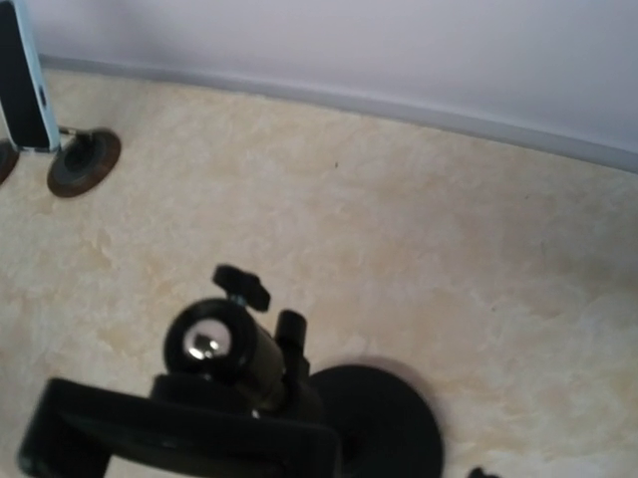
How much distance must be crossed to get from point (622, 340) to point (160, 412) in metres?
0.30

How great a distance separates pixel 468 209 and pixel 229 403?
0.967ft

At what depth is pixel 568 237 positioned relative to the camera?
0.34 meters

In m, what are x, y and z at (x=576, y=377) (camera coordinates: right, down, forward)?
(0.164, 0.087, 0.290)

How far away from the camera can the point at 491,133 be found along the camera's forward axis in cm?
41.1

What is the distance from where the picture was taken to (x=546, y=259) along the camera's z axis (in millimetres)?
337

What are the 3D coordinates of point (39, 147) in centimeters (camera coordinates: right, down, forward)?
(-26.5, -8.8, 45.1)

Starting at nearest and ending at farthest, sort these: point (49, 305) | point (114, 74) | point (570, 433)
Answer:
point (570, 433) → point (49, 305) → point (114, 74)

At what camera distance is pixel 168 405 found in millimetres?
108

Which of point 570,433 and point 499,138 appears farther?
point 499,138

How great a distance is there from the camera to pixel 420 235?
37.3 cm

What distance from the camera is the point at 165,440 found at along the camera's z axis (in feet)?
0.34

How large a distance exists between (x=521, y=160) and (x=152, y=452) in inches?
14.19

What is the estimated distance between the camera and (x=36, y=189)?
52.7 centimetres

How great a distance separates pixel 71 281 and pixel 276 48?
29.7cm

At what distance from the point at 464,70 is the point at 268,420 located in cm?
37.0

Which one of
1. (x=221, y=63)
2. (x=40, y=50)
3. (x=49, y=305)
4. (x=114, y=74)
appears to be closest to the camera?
(x=49, y=305)

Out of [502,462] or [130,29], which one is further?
[130,29]

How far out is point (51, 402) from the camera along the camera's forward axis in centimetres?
10.9

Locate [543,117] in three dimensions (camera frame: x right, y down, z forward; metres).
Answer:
(0.193, -0.103, 0.399)

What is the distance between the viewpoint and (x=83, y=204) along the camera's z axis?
1.608ft

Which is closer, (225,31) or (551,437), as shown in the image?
(551,437)

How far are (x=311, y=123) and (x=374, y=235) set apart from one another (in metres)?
0.14
